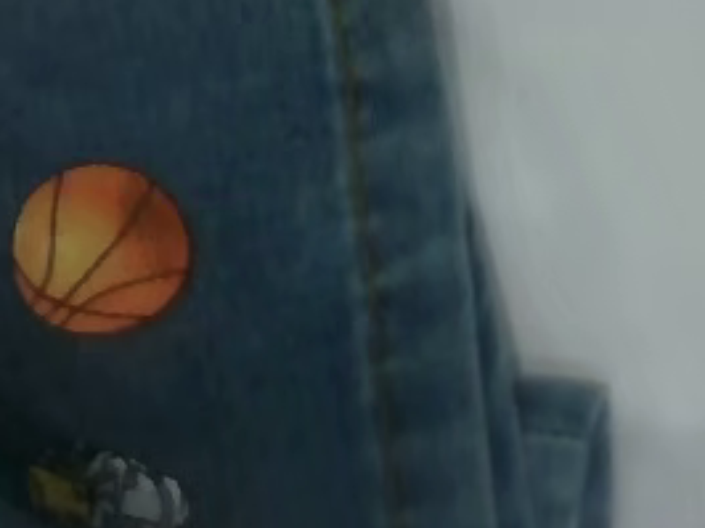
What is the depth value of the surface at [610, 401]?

29 centimetres

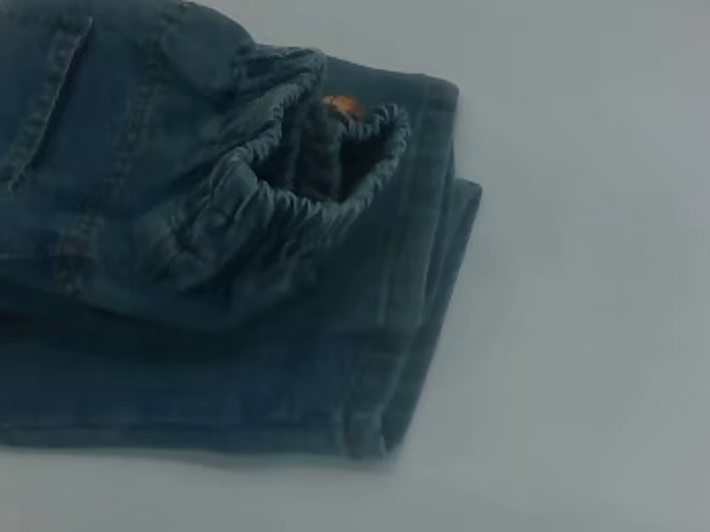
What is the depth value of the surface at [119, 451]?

51 centimetres

